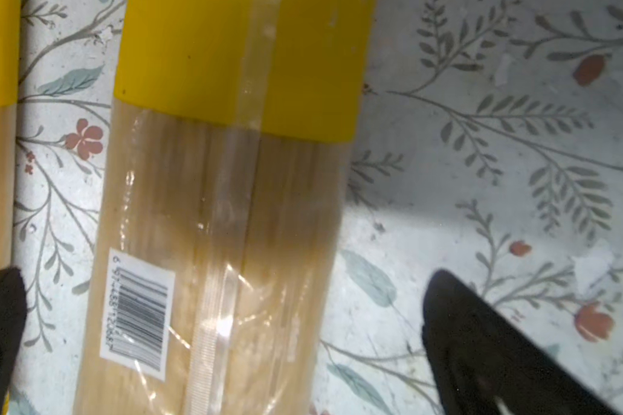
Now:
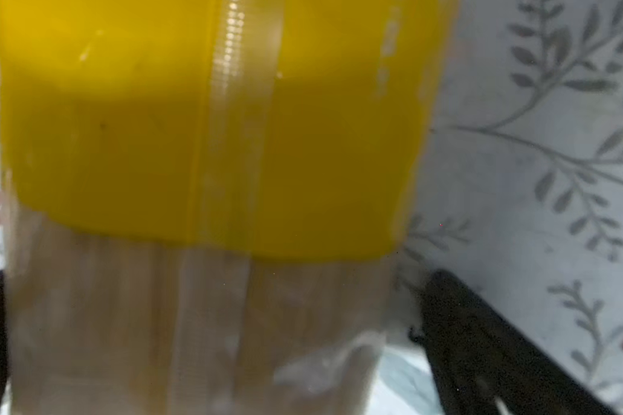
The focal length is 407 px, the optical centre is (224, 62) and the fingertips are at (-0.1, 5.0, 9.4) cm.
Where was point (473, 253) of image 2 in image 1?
[406, 178]
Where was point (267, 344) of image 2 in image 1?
[269, 192]
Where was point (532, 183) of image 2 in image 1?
[438, 130]
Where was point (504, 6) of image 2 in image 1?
[413, 19]
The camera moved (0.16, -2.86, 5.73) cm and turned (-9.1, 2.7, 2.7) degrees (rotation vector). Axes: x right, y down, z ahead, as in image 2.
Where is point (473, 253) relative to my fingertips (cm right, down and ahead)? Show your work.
Same point in image 1: (406, 178)
Lens distortion: small
Corrected for the turn = (406, 178) rotated by (9.1, -2.7, -2.7) degrees = (382, 101)
Shift in y = 101 - 253 = -152 px
Pixels from centre = 101 - 62 = 39 px
Depth = (focal length * move down - pixels from centre * move ahead) / shift = (407 * (-2.86) - 39 * 5.73) / (-152) = (-1164.02 - 223.47) / (-152) = -1387.49 / (-152) = 9.1 cm
Right of the camera: about 5.6 cm
Down from the camera: about 4.0 cm
Offset = (right, down, depth) - fingertips = (5.6, 4.0, 9.1) - (-0.1, 5.0, 9.4) = (5.7, -1.0, -0.3) cm
Between the fingers? no
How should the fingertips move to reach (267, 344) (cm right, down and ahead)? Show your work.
Same point in image 1: (269, 192)
Lens distortion: small
Corrected for the turn = (269, 192) rotated by (9.1, -2.7, -2.7) degrees = (253, 122)
Shift in y = 122 - 344 = -222 px
Pixels from centre = 122 - 62 = 60 px
Depth = (focal length * move down - pixels from centre * move ahead) / shift = (407 * (-2.86) - 60 * 5.73) / (-222) = (-1164.02 - 343.8) / (-222) = -1507.82 / (-222) = 6.8 cm
Right of the camera: about 0.7 cm
Down from the camera: about 4.4 cm
Offset = (right, down, depth) - fingertips = (0.7, 4.4, 6.8) - (-0.1, 5.0, 9.4) = (0.8, -0.6, -2.6) cm
Between the fingers? maybe
